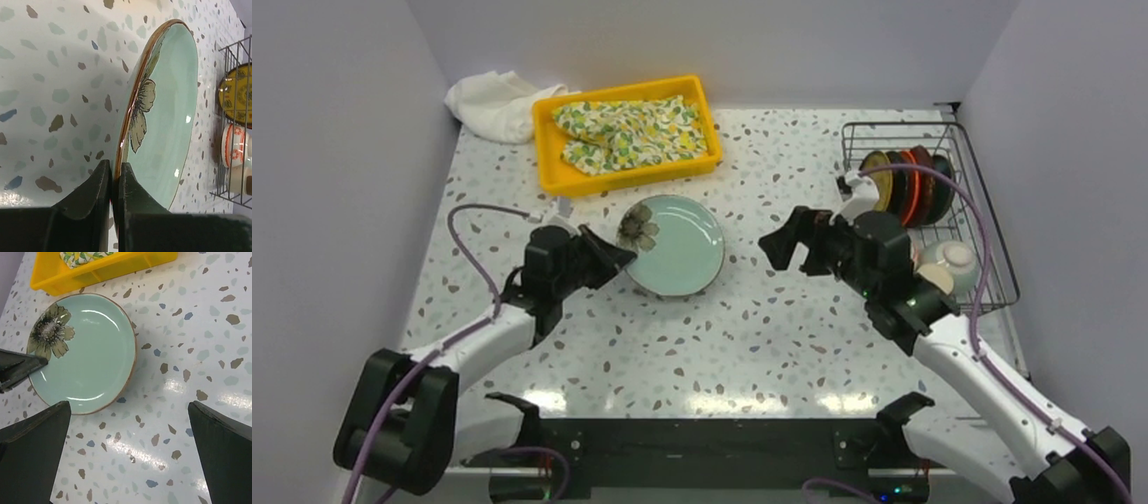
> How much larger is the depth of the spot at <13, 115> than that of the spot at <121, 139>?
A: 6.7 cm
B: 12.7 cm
A
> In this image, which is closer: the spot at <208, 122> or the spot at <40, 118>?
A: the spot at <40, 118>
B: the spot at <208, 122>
A
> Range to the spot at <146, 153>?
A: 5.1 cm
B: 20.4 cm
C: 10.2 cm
B
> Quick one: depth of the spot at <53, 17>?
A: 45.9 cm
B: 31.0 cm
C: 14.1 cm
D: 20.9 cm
D
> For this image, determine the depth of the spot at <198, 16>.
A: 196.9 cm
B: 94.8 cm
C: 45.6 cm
C
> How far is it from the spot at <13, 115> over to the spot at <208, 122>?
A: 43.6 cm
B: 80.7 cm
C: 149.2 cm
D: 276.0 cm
A
